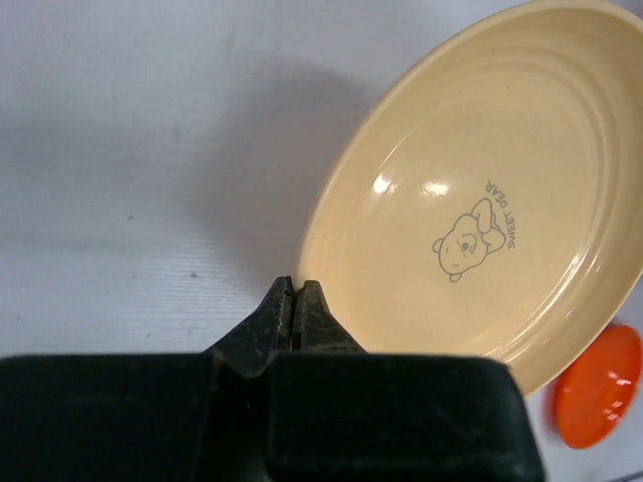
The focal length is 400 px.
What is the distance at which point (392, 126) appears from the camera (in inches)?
5.58

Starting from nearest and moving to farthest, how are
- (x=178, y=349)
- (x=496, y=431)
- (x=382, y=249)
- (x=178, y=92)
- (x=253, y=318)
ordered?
(x=496, y=431)
(x=253, y=318)
(x=382, y=249)
(x=178, y=92)
(x=178, y=349)

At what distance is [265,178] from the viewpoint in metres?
0.23

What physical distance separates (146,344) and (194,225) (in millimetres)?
74

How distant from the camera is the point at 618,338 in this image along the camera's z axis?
0.44 metres

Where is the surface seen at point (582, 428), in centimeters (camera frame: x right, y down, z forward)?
(30.8, 21.1, 44.8)

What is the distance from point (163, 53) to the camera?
19.2cm

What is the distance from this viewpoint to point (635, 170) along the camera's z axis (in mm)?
186

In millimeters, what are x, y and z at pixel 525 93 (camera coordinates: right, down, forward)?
(85, -61, 157)

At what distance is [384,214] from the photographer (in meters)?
0.16

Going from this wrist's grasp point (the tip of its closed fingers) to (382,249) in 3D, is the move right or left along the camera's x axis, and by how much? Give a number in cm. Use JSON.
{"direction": "right", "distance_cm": 3.4}

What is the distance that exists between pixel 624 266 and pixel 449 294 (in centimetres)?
9.5

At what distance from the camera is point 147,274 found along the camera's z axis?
8.41 inches

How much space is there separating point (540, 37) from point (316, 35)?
0.12 meters

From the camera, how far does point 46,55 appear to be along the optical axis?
173 millimetres

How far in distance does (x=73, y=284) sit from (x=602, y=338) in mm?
493

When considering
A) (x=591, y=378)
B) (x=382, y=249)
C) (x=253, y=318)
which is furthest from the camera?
(x=591, y=378)

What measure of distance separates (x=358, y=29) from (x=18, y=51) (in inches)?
6.73

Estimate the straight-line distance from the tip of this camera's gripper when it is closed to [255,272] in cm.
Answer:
9.1

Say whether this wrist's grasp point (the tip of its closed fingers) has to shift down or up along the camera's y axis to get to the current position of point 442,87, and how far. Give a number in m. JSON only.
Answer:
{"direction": "up", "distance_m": 0.073}

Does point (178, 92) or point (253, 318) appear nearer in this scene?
point (253, 318)

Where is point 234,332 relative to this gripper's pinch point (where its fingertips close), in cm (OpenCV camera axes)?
(-1.3, 0.4, -5.6)

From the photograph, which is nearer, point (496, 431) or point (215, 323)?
point (496, 431)

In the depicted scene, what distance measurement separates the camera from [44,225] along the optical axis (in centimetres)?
18.8

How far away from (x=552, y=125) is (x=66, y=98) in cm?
21.9

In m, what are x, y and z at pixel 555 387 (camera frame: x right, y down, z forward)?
(0.257, 0.152, 0.417)
